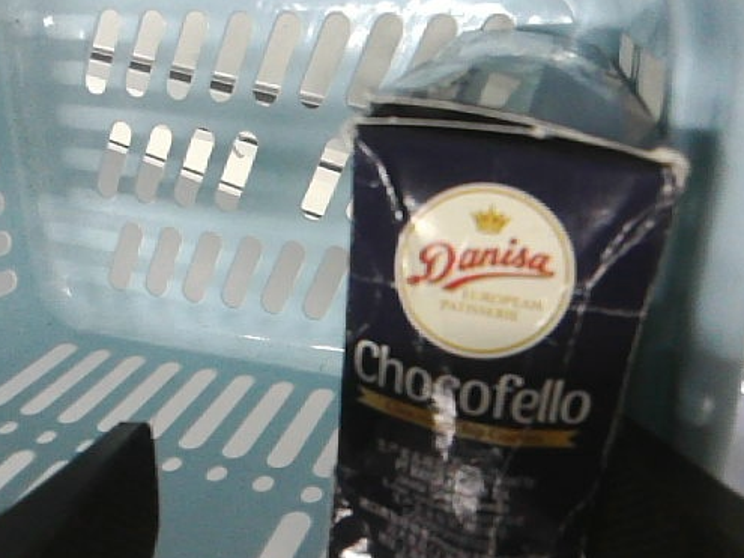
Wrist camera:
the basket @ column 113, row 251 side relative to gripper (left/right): left
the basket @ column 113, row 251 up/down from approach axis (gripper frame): 1.1 inches down
